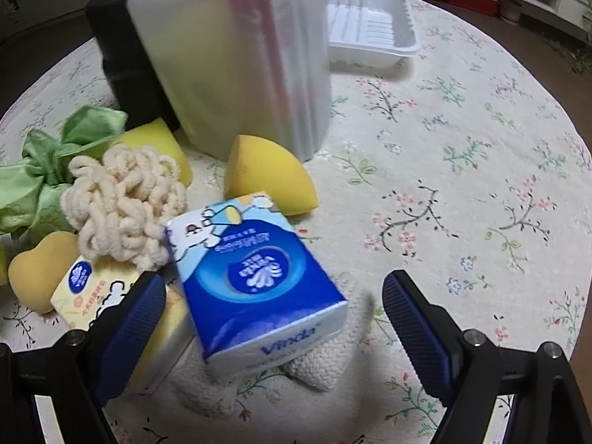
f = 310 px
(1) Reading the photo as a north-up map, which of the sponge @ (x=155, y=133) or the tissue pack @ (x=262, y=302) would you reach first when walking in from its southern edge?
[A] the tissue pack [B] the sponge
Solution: A
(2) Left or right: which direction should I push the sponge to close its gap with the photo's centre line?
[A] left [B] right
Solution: B
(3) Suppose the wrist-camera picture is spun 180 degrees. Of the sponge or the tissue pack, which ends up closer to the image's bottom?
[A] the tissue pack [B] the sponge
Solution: B
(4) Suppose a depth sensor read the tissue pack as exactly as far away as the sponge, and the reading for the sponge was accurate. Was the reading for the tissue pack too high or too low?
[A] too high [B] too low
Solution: A
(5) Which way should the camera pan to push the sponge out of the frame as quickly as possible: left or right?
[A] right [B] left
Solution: A
